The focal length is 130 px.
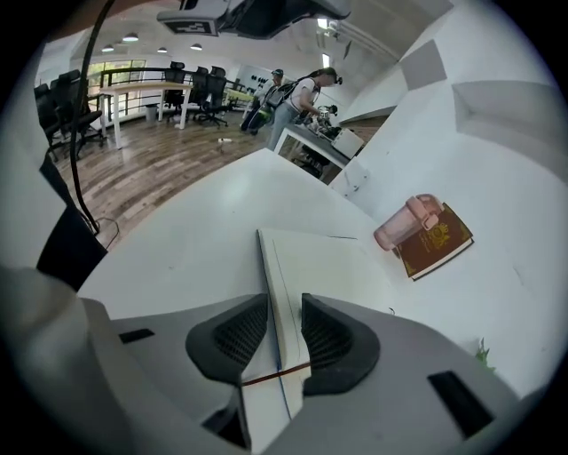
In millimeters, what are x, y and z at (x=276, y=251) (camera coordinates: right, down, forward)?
(-9, 28, 152)

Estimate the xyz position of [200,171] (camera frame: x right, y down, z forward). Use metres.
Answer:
(-0.890, -0.596, 1.221)

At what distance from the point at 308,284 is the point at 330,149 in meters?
1.491

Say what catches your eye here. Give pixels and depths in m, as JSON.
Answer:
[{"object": "white open notebook", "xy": [320, 257], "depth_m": 0.165}]

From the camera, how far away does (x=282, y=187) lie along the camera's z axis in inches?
9.97

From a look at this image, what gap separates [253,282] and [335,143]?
167.4 cm

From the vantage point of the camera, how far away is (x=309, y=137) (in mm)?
1194

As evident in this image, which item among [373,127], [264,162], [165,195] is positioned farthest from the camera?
[373,127]

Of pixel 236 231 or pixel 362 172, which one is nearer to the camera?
pixel 236 231

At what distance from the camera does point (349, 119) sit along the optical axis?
2.552 metres

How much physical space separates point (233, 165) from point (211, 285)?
20.7 centimetres

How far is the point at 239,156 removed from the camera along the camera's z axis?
1719mm

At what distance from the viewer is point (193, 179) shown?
1113 millimetres

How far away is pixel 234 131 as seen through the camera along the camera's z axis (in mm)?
2231

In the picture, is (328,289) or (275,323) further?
(328,289)

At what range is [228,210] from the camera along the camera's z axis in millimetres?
161

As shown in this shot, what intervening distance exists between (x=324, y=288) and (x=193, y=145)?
2.152 meters

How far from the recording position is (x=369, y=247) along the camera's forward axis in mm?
279
